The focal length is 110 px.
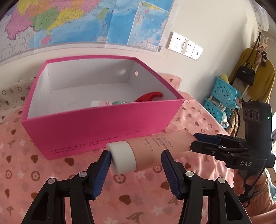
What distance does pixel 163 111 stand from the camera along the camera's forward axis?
219mm

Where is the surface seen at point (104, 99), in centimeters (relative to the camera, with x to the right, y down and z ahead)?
(-9.4, -3.7, 31.6)

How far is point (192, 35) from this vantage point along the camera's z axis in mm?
411

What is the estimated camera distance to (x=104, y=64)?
33.0 centimetres

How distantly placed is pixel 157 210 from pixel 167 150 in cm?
12.7

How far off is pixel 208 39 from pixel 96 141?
2.377 feet

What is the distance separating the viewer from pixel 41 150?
127 mm

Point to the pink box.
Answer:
(99, 122)

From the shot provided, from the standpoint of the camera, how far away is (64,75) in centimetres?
27.9

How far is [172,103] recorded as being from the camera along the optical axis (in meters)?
0.214

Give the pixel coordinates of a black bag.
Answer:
(247,74)

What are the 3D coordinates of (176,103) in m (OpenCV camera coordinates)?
(0.078, -0.018, 0.223)

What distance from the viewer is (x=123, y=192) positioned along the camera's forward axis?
0.496ft

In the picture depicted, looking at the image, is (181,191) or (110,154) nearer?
(181,191)

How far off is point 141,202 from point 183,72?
598 millimetres

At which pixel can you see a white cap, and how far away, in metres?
(122, 157), 0.109 metres

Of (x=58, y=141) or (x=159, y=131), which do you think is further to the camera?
(x=159, y=131)

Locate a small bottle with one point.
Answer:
(108, 103)

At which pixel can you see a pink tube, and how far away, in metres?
(155, 148), 0.128 metres

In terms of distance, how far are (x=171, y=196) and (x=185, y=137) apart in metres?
0.113

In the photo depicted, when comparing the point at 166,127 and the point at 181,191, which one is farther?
the point at 166,127

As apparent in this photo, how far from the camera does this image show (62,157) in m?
0.163
